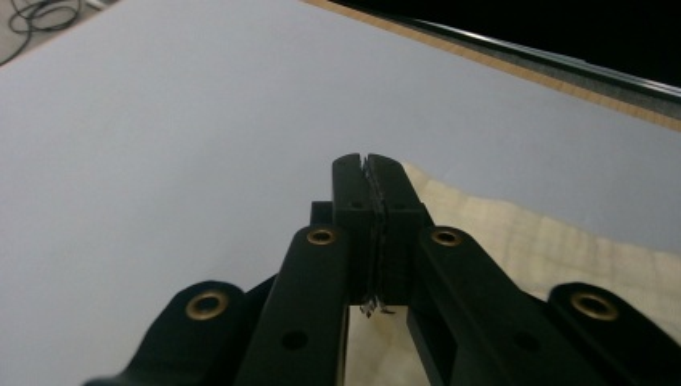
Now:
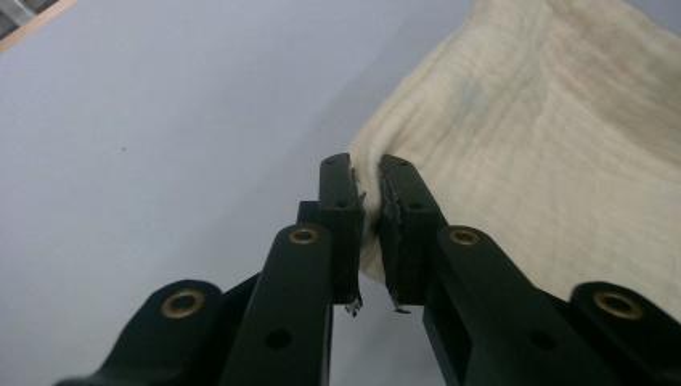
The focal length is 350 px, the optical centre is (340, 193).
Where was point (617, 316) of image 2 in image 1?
on the gripper
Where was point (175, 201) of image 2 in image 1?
out of view
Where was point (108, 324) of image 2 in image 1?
out of view
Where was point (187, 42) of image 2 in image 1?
out of view
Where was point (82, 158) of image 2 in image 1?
out of view
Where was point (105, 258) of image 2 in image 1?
out of view
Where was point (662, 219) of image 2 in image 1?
out of view
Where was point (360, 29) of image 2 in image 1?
[170, 230]
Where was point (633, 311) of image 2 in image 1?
on the gripper
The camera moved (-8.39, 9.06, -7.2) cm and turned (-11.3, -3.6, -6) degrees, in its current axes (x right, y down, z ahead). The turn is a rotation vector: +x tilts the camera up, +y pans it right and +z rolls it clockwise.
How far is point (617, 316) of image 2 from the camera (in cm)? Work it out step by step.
Match in image 1: it moves with the camera, so can't triangulate
Depth by eye ≈ 5.9 cm
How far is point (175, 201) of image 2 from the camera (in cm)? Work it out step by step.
Match in image 1: out of view, so can't triangulate
Depth by eye ≈ 20.1 cm
